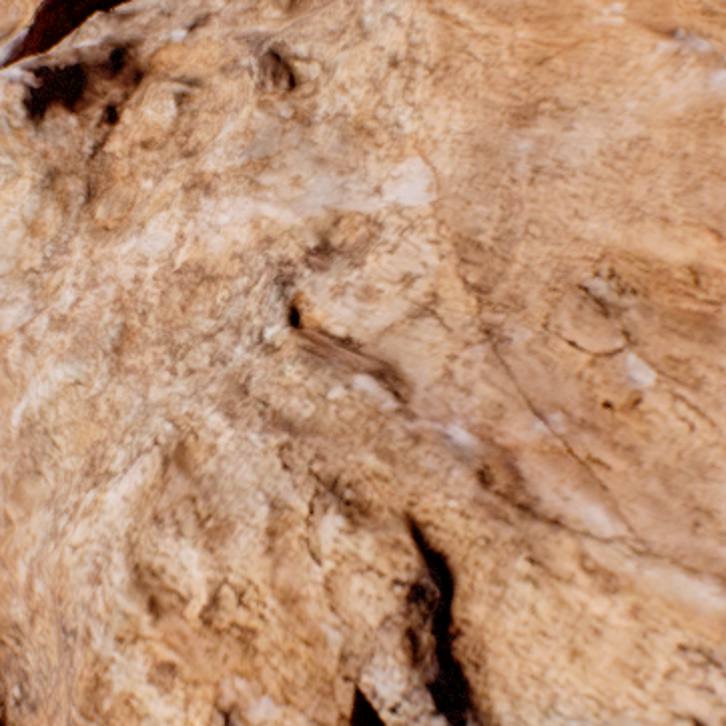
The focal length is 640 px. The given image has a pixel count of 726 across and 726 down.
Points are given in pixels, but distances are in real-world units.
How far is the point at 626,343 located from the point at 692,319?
123cm

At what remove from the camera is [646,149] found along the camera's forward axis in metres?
13.8

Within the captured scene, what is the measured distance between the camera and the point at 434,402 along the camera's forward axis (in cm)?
1229

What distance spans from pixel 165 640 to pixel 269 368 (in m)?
5.35

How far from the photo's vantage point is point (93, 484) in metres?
13.6

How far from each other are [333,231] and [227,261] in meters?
2.83

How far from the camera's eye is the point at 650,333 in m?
12.9

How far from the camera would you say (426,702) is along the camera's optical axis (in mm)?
10824

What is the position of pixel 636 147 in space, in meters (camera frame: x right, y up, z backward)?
(5.43, 4.44, -13.86)

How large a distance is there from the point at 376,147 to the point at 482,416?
7.30 m

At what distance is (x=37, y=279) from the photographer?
19027 mm

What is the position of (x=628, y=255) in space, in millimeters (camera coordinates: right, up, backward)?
(4970, 2128, -13274)

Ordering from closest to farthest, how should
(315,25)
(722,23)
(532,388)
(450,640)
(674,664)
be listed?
(674,664) < (450,640) < (532,388) < (722,23) < (315,25)

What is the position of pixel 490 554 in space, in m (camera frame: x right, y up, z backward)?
(1.91, -3.00, -11.03)

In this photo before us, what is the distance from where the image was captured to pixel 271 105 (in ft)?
57.6

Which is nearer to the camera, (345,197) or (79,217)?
(345,197)

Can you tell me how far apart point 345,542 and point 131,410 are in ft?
20.2

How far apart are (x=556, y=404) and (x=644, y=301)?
2.76m

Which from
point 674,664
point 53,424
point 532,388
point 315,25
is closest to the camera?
point 674,664

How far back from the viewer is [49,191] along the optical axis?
19505 mm

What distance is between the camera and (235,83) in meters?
18.7

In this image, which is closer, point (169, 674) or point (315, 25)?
point (169, 674)

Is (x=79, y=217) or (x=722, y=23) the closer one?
(x=722, y=23)
